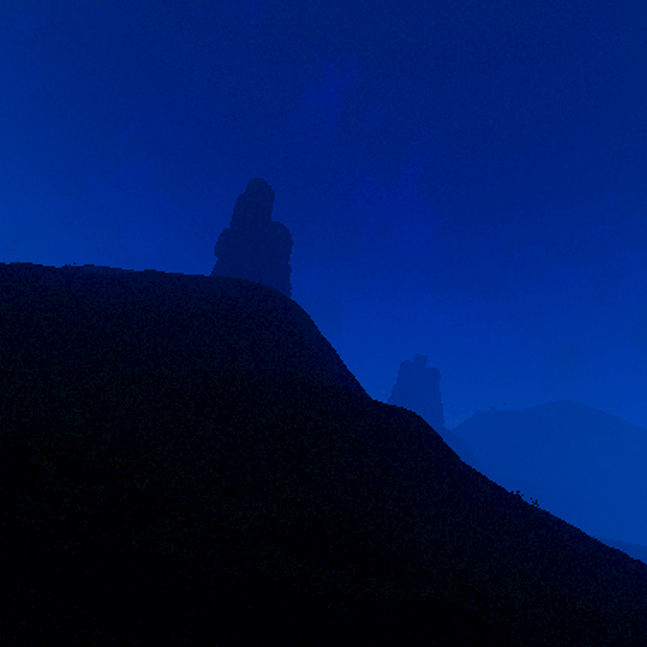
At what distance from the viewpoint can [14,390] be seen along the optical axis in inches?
826

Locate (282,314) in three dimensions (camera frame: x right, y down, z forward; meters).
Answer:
(-3.43, -0.59, 45.24)

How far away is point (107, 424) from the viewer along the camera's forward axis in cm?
2035

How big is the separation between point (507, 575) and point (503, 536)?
17.8 ft

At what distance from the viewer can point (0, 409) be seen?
18847 mm

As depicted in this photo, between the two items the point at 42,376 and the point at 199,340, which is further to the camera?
the point at 199,340

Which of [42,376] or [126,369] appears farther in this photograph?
[126,369]

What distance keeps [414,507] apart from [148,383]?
13.8 m

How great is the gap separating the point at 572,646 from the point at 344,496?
885 centimetres

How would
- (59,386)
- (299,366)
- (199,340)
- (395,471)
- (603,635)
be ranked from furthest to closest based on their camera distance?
(299,366)
(199,340)
(395,471)
(59,386)
(603,635)

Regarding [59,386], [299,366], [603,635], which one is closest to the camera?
[603,635]

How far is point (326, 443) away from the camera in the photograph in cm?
2379

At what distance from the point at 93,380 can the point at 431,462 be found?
1772 cm

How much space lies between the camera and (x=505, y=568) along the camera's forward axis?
23.8 m

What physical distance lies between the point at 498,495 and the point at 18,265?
123ft

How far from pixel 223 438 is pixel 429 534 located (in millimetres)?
11035

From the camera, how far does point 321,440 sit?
78.2 ft

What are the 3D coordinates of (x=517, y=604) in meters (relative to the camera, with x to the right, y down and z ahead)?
(6.57, 9.58, 18.36)

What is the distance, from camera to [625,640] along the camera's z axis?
2033 centimetres

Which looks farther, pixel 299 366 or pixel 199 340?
pixel 299 366

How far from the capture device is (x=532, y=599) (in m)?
19.8

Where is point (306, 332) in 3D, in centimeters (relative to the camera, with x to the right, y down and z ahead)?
(-144, 82, 4501)

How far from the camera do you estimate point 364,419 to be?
28.0 meters
